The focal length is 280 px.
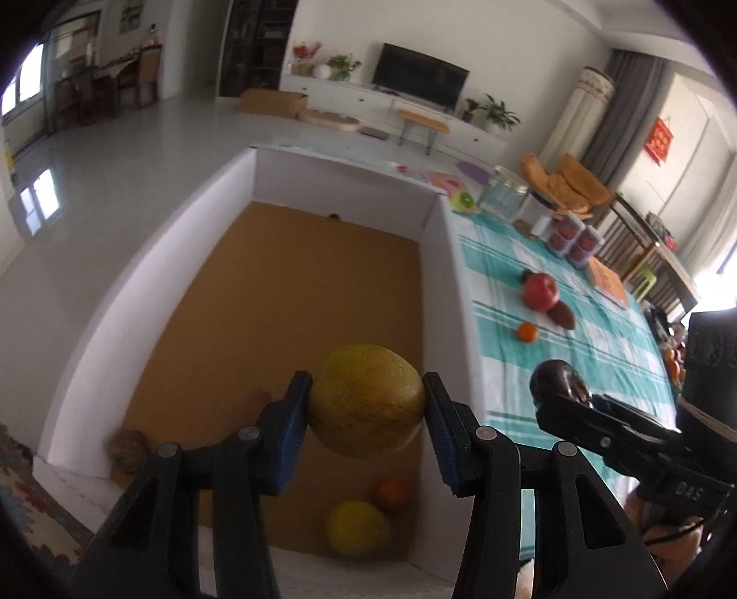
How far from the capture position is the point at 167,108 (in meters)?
2.139

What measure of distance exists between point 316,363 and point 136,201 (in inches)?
65.97

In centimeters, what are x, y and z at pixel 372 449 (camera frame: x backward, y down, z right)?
(-9.0, 5.0, 0.3)

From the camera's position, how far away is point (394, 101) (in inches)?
85.21

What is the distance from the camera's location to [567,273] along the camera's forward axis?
587 millimetres

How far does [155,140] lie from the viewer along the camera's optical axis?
1.616 metres

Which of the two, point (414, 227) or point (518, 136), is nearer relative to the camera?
point (414, 227)

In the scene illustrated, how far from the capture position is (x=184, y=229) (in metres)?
0.238

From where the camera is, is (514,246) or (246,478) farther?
(514,246)

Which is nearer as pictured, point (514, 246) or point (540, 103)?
point (514, 246)

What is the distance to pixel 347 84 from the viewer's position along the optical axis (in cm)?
211.6

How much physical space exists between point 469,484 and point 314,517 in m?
0.186

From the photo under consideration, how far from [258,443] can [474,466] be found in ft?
0.201

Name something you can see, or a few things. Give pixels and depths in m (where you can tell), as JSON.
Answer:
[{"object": "small orange fruit", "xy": [392, 494], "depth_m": 0.194}, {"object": "orange book", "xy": [608, 284], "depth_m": 0.605}, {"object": "yellow pear-like fruit", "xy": [366, 400], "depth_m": 0.091}, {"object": "white-walled box", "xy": [442, 277], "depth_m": 0.313}, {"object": "brown fruit", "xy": [128, 449]}]

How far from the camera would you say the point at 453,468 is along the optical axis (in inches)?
2.64

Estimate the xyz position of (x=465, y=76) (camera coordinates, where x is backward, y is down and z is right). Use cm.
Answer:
(-192.8, -217.4, 95.9)

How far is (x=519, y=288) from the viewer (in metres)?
0.472

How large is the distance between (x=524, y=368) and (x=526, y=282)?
0.164 m
